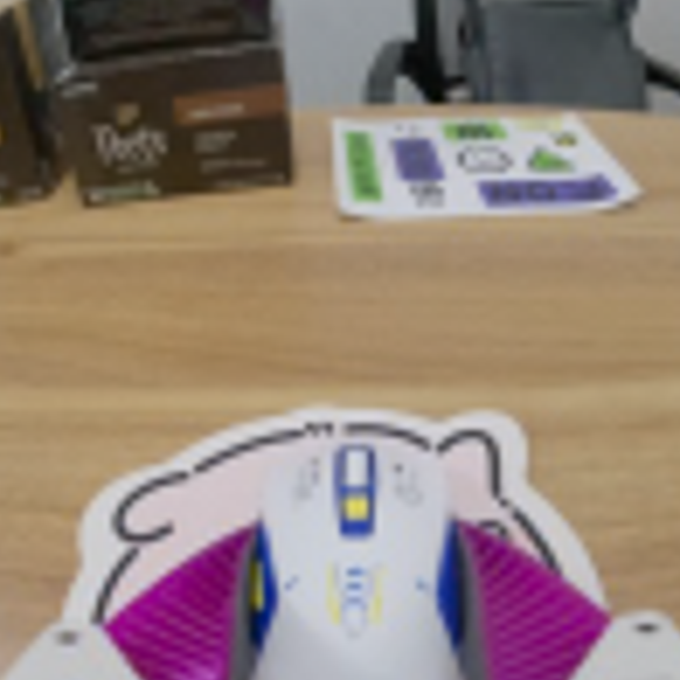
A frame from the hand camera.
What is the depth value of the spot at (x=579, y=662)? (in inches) 3.5 in
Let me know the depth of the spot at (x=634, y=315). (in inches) 11.5 in
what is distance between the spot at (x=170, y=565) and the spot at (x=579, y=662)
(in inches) 6.3 in
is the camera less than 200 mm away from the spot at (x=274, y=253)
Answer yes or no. no
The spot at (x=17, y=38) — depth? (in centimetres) 33.2 cm
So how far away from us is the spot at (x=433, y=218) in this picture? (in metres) 0.361 m
